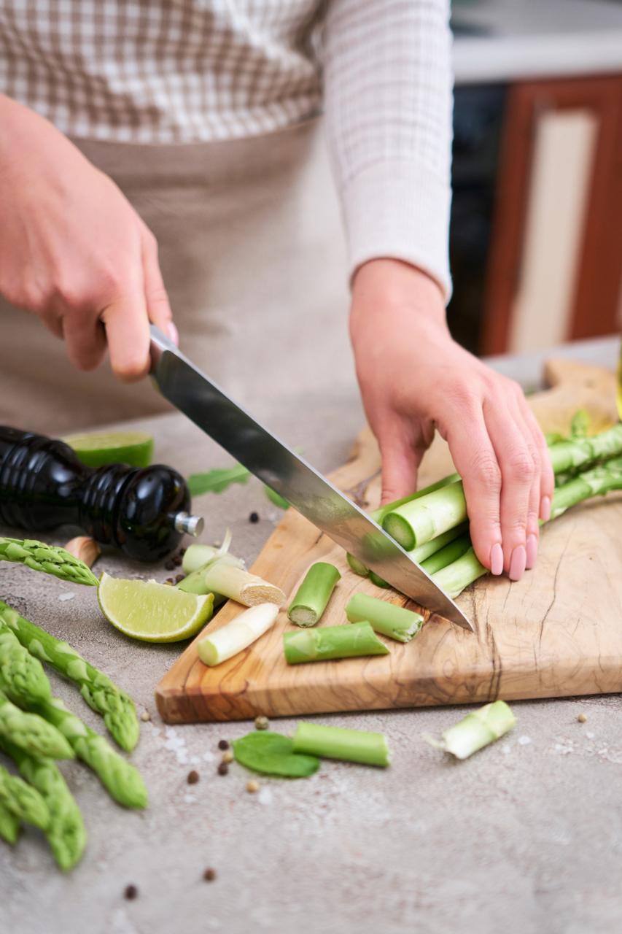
* **the asparagus spear at (96, 754) camera depth:** 41.7 cm
* **the lime wedge at (152, 609) len:** 5.2 cm
* **the lime wedge at (152, 609) width, estimated:** 2.7 cm
* **range to the arugula leaf at (273, 754):** 43.4 cm
* **width across the chopped asparagus piece at (332, 643):** 1.4 cm
* **sensor-to-lime wedge at (152, 609) distance:** 49.0 cm
